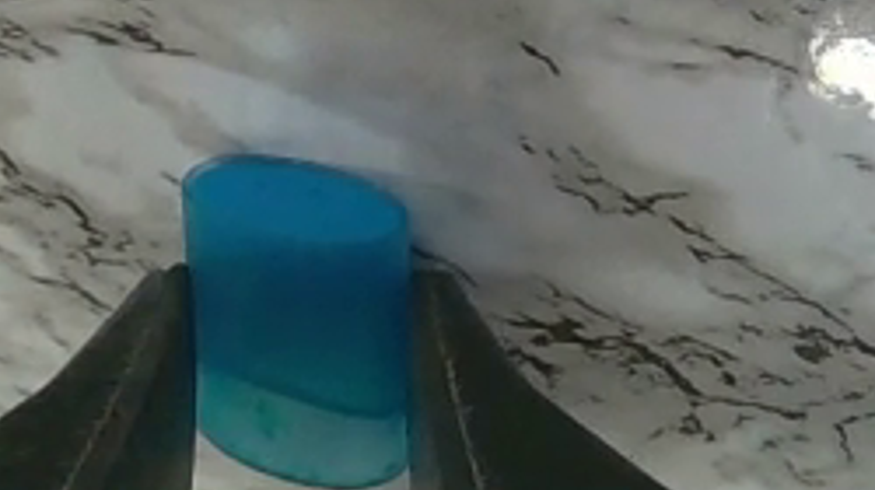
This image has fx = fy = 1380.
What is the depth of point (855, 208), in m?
0.139
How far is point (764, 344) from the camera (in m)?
0.149
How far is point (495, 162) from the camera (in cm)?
14.5
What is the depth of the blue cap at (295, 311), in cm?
15.1
